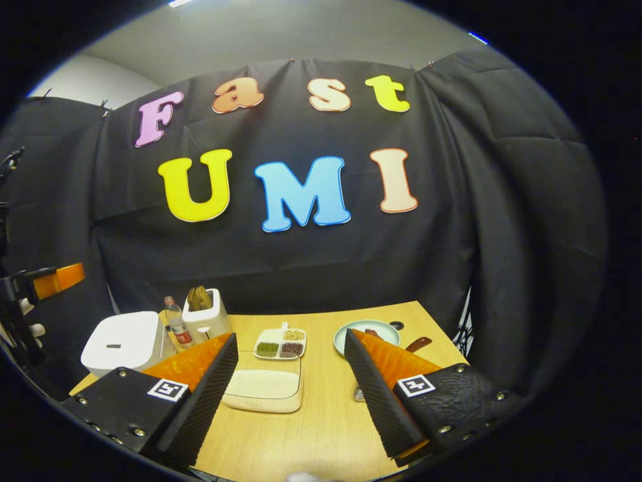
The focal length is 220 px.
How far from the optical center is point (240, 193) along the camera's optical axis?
0.754m

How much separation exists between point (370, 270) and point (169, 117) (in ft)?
3.867

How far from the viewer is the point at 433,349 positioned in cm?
48.9

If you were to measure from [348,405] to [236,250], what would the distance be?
2.295 ft

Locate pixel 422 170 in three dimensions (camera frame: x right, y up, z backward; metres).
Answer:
(0.450, 0.342, -0.823)

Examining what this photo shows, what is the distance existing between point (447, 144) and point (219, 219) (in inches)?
41.86

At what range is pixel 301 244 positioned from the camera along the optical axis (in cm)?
81.6

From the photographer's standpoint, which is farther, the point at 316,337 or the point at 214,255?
the point at 214,255

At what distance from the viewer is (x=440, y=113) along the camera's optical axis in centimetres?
76.3

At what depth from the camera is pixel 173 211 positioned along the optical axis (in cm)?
71.0

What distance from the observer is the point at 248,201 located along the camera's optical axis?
0.764 m

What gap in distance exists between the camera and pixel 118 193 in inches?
25.25

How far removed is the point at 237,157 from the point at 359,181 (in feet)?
1.584

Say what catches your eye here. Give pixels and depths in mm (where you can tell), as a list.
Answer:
- small bottle (173, 325): 489 mm
- toaster (203, 311): 513 mm
- divided seed dish (280, 345): 571 mm
- cooker (123, 341): 306 mm
- wire chopstick holder (357, 391)
- wooden spoon (416, 343): 343 mm

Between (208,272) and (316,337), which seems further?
(208,272)

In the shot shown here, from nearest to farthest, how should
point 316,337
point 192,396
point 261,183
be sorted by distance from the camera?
point 192,396, point 316,337, point 261,183

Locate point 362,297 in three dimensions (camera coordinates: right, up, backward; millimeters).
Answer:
(180, -265, -870)

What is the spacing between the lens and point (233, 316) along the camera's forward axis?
752 millimetres
